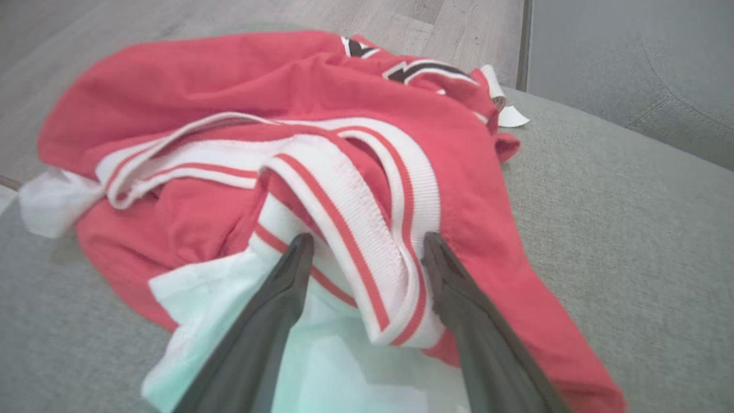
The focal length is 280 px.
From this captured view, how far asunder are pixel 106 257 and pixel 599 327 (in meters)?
0.239

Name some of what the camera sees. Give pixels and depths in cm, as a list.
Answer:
- garment (229, 86): 14.1 cm

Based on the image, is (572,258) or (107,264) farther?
(572,258)

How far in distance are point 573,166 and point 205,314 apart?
0.240 m

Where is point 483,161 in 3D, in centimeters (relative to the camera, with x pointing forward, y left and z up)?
(11.8, -4.9, 2.5)

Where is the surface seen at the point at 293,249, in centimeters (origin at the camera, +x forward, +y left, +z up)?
(9.4, 2.5, -1.0)

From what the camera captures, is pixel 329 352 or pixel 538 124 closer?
pixel 329 352

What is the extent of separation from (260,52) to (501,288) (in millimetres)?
163

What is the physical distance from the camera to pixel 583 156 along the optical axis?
0.206 metres

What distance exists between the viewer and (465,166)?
0.116 m

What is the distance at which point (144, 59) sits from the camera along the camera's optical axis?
0.427ft

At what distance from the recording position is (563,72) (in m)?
0.441

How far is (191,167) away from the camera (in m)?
0.127

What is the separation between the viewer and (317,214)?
9.6 cm

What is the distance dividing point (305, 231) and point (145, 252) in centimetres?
7.4

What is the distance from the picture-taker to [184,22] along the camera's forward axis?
0.772m

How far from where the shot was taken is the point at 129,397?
0.110 metres

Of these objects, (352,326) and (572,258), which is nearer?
(352,326)
